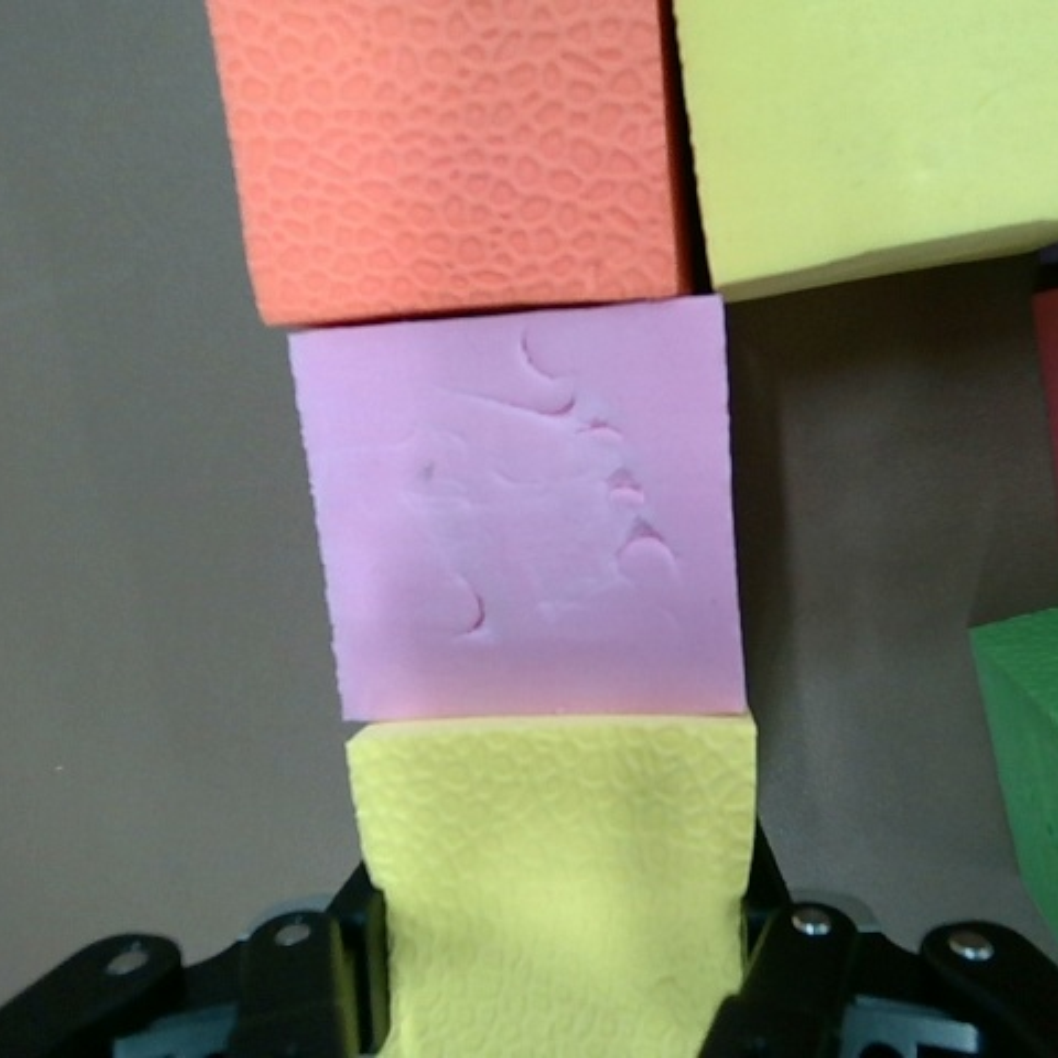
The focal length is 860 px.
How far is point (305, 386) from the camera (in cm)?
12.2
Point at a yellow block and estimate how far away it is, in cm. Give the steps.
Location: (560, 858)
Endpoints: (380, 887), (743, 887)
Size in pixels = 743 - 380 = 363 px
True size ~ 5.5 cm
Distance = focal length * true size / size in pixels = 860 * 5.5 / 363 = 13.0 cm
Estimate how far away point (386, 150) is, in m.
0.113
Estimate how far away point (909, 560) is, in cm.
17.8
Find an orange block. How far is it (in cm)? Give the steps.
Location: (446, 155)
Endpoints: (235, 164), (674, 131)
Size in pixels = sqrt((674 - 235)**2 + (164 - 131)**2) = 440 px
True size ~ 6.0 cm
Distance = focal length * true size / size in pixels = 860 * 6.0 / 440 = 11.7 cm
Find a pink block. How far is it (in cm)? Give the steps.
Location: (525, 516)
Endpoints: (319, 527), (730, 504)
Size in pixels = sqrt((730 - 319)**2 + (527 - 504)**2) = 412 px
True size ~ 6.0 cm
Distance = focal length * true size / size in pixels = 860 * 6.0 / 412 = 12.5 cm
